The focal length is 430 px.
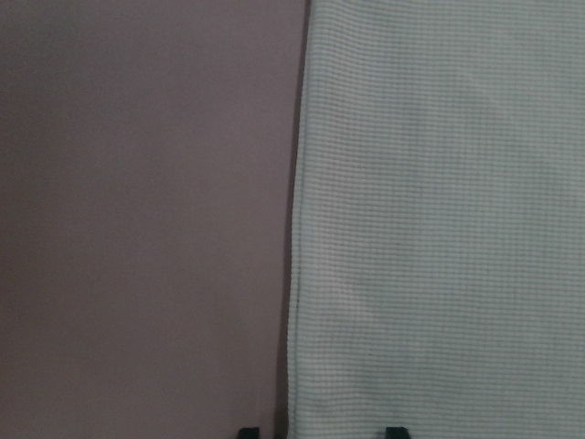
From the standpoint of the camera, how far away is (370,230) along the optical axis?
0.16 meters

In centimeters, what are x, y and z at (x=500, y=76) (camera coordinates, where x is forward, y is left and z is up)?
(16.3, -8.0, 5.6)

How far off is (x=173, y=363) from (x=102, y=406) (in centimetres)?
3.0

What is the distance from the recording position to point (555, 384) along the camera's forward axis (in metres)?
0.15

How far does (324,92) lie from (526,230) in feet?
0.30

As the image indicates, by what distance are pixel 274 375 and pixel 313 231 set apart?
5.4 centimetres

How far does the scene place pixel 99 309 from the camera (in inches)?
6.15

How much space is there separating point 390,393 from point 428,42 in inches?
5.22

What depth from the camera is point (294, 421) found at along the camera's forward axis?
0.494ft

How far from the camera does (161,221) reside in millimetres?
158

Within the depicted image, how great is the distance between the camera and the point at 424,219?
15.9 cm

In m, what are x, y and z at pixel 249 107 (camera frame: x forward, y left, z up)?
(0.161, 0.016, 0.043)

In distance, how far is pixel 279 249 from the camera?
0.16 m

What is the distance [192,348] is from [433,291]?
0.09 m

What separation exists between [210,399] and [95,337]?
0.157 feet

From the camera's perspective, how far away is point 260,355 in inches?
6.13

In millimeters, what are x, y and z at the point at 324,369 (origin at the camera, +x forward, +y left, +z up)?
(153, -11, -53)

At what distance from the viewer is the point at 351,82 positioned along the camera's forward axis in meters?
0.16
